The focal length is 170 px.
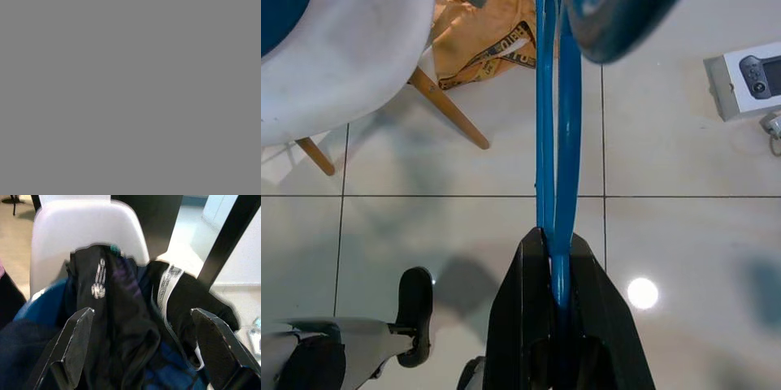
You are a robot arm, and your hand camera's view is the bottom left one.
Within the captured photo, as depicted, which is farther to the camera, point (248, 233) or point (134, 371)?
point (248, 233)

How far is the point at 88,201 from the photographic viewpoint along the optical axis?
1.366 ft

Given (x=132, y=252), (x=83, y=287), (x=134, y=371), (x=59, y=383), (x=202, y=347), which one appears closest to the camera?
(x=59, y=383)

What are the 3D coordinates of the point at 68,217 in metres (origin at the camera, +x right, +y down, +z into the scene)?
(-0.152, -0.186, 0.404)

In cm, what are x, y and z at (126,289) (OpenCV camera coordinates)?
(-0.8, -0.4, 28.9)

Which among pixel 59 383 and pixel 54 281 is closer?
pixel 59 383

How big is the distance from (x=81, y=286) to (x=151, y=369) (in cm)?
18.0

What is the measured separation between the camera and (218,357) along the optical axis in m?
0.078

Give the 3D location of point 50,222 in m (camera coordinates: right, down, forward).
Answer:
(-0.187, -0.164, 0.384)

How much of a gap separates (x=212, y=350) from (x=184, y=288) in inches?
7.14

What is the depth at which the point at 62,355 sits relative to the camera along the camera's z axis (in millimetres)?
67

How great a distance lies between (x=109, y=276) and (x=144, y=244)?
0.197 m

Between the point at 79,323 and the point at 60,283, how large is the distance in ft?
0.905

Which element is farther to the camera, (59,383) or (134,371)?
(134,371)

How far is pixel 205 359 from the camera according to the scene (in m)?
0.090

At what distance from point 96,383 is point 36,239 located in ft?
1.115

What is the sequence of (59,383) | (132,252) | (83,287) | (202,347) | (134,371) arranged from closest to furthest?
(59,383) < (202,347) < (134,371) < (83,287) < (132,252)

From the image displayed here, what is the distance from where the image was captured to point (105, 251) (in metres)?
0.358

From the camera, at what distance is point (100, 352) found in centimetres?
21.9

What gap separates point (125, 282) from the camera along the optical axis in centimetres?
29.9

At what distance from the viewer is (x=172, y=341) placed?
220mm

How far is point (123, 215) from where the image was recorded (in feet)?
1.439

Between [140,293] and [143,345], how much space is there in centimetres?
9.5
